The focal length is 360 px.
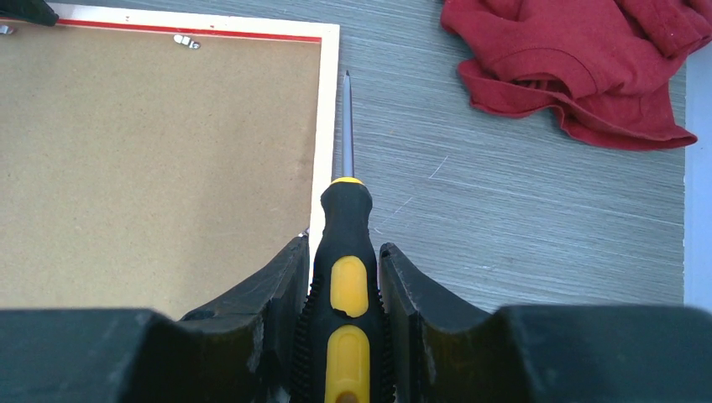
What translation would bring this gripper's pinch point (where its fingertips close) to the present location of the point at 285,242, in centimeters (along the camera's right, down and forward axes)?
(-5.3, 1.2, 15.5)

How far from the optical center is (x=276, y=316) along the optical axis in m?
0.086

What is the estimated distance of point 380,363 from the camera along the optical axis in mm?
104

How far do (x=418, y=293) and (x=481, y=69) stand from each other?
0.297m

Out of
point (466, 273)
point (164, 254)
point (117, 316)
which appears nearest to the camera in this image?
point (117, 316)

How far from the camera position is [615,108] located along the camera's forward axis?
0.339 metres

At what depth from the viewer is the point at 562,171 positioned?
1.108 ft

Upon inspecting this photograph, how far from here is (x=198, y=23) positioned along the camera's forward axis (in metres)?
0.330

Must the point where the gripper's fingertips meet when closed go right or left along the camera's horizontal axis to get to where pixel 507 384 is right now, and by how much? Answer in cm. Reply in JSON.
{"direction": "right", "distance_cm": 2.0}

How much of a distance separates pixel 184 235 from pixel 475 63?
0.298 meters

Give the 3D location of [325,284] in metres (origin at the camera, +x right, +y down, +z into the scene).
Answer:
(-0.008, 0.025, 0.118)

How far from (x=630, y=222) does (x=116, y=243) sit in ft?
1.480

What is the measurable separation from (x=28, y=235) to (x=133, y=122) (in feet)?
0.399

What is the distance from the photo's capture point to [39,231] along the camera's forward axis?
0.952 ft

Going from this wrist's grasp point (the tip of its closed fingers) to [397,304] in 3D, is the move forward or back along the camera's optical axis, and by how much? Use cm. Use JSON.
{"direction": "back", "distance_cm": 5.2}

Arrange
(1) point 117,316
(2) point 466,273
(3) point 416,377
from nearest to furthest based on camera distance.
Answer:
(1) point 117,316 → (3) point 416,377 → (2) point 466,273

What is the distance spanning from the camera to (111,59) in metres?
0.323

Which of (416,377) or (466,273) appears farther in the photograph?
(466,273)

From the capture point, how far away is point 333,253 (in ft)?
0.409

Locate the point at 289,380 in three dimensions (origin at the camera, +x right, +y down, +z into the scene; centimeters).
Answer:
(-1.7, 4.9, 10.1)

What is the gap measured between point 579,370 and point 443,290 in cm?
6.4

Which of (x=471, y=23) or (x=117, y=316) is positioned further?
(x=471, y=23)

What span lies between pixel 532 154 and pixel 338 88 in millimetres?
192

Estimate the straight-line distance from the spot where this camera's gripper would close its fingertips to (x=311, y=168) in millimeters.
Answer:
179

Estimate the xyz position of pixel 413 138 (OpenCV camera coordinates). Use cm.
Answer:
(5.7, -6.3, 33.6)

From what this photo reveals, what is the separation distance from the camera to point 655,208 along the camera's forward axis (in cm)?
33.6

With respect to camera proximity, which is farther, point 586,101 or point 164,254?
point 586,101
